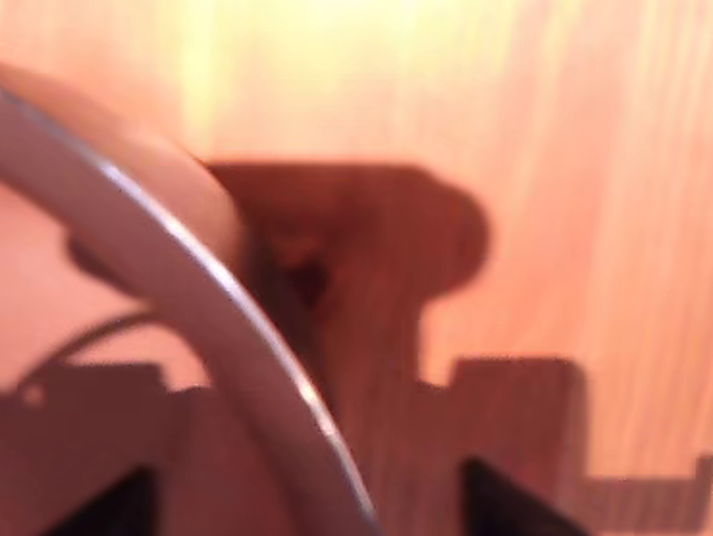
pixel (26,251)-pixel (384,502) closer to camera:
pixel (26,251)
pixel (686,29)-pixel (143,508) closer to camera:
pixel (143,508)
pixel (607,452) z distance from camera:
21.5 cm
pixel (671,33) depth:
19.2 cm
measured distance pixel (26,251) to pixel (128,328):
2.8 cm
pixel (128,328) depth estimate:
19.0 cm
